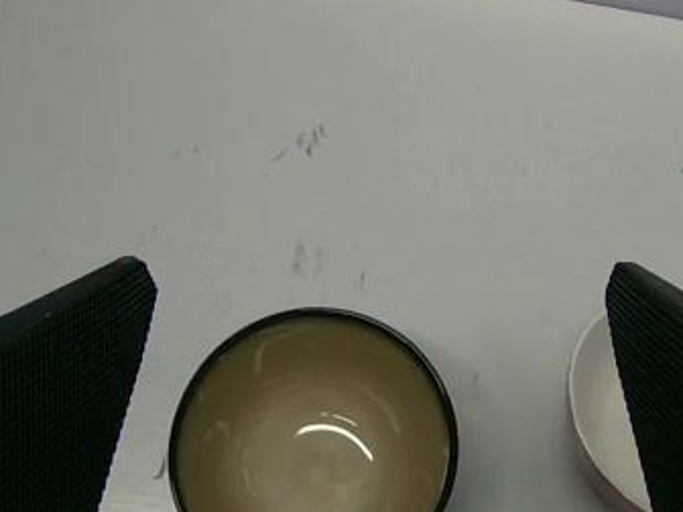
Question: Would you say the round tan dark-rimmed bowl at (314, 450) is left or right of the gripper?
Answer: left

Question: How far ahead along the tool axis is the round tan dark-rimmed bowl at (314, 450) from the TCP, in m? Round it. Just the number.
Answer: 0.06

